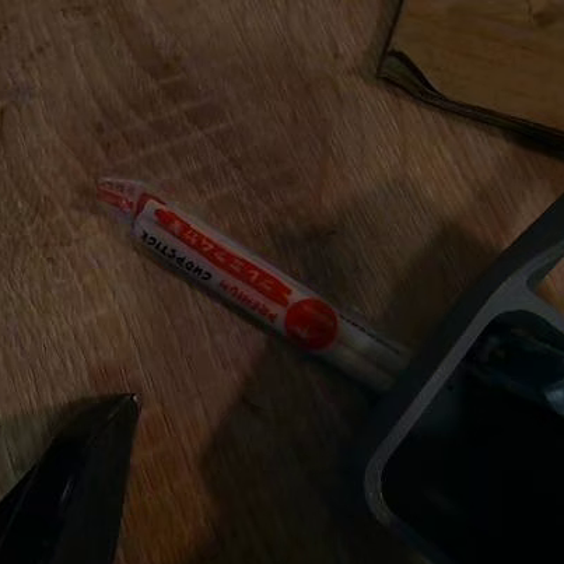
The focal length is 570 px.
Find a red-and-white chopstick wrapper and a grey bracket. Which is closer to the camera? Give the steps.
Red-and-white chopstick wrapper: pixel (244, 282), depth: about 11.8 cm
Grey bracket: pixel (545, 363), depth: about 8.3 cm
Comparison: 8.3 < 11.8
Closer: grey bracket
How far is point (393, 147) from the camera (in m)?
0.138
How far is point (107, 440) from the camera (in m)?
0.091
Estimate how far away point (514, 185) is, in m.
0.138
